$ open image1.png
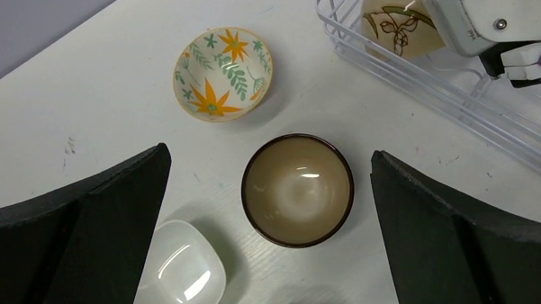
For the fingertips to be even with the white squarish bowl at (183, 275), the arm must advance 2.7 centimeters.
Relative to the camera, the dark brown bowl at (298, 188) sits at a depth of 39.8 centimeters.
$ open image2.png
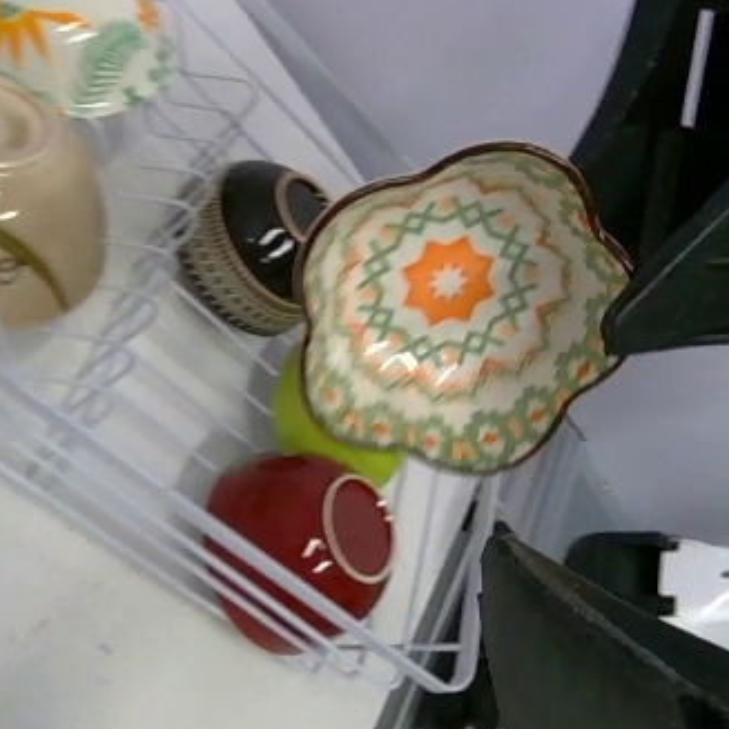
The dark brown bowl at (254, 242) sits 37.7 centimeters from the gripper's fingertips.
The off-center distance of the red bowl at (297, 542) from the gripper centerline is 2.2 centimeters right.
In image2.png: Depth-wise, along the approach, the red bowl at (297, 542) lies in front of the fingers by 16.4 centimeters.
